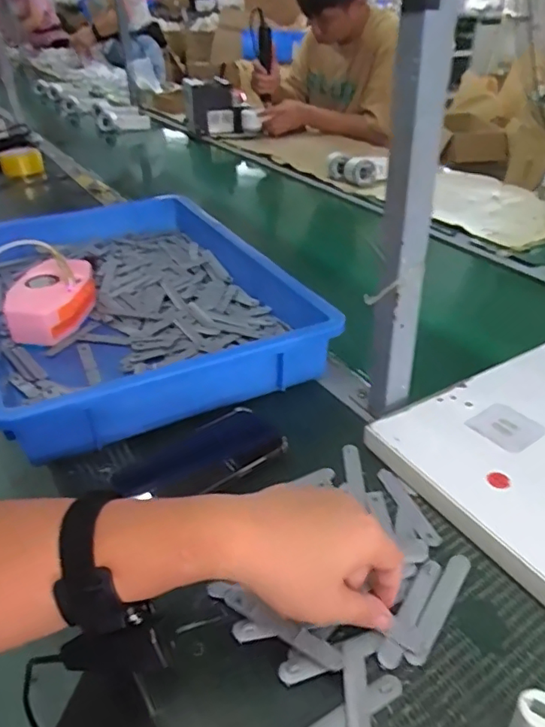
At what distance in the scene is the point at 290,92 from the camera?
176.6cm

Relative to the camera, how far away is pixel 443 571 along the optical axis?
1.406 ft

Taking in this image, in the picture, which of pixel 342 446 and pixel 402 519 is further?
pixel 342 446

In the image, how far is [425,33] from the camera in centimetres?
40.2

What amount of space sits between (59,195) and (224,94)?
0.587 m

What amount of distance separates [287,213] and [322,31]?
1.601 ft

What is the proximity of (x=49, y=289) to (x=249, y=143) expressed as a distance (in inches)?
47.06

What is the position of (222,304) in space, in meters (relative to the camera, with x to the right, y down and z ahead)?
(-0.070, -0.082, 0.788)

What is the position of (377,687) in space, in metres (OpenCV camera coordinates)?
(0.070, 0.216, 0.363)

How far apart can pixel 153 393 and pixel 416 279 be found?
274 mm

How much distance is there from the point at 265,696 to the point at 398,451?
0.242 meters

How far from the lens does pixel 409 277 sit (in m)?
0.502

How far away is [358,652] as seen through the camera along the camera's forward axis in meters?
0.381

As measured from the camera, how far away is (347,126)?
66.77 inches

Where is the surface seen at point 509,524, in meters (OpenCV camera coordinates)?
(0.281, 0.191, 0.652)

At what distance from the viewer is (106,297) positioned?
0.809m

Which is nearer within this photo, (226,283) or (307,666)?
(307,666)

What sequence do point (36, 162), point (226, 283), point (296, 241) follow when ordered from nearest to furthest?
point (226, 283) < point (36, 162) < point (296, 241)

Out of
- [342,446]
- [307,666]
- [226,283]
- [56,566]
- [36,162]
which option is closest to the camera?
[56,566]

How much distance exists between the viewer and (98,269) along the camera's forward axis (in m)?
0.866

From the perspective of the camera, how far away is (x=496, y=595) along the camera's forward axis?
16.51 inches

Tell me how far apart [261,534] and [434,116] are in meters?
0.340

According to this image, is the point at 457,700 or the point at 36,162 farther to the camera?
the point at 36,162
